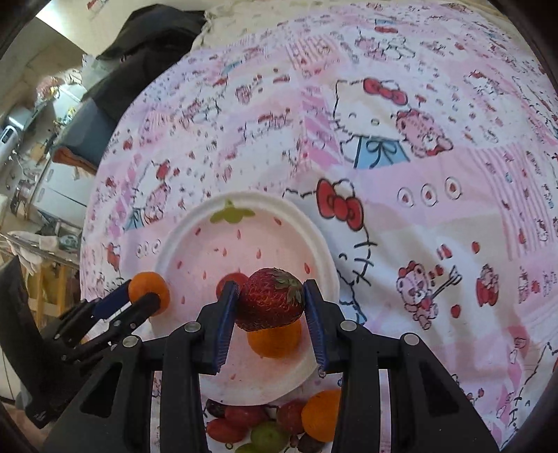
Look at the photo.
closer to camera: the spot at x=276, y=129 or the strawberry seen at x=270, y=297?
The strawberry seen at x=270, y=297.
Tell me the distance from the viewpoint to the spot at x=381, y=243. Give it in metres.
0.140 metres.
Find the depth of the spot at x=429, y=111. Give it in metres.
0.143 metres.
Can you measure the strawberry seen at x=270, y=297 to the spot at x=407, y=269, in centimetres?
10.0 centimetres.
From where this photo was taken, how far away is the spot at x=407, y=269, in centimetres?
12.7 centimetres.
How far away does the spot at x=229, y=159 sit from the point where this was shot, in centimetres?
23.4 centimetres.
